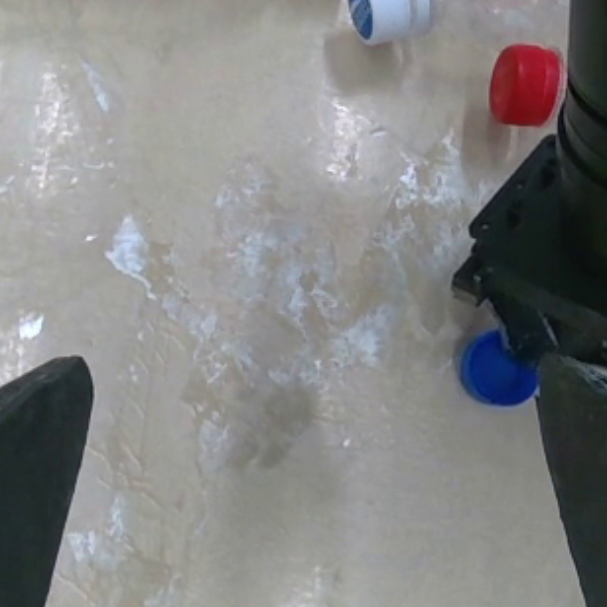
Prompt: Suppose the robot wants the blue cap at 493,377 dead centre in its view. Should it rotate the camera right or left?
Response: right

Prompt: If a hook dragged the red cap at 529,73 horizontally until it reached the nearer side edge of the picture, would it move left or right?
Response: right

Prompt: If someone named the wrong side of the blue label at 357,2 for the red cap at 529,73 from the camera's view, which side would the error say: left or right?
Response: left

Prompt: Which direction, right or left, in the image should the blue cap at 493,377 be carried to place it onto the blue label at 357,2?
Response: left

